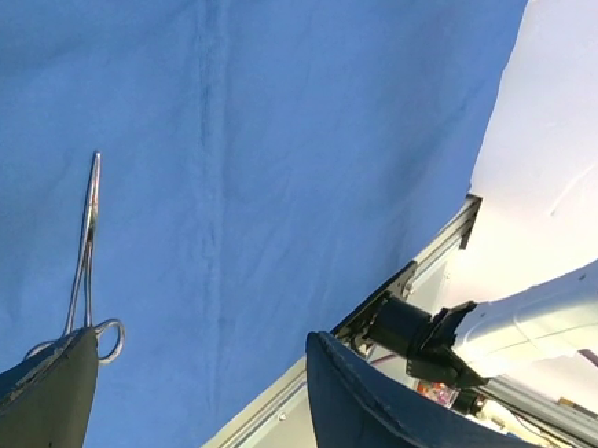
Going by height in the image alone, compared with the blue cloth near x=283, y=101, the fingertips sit lower.
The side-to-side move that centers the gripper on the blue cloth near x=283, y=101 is 1.6in to the right.
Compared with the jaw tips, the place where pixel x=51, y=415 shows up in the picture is lower.
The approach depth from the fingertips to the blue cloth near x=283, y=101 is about 8.6in.
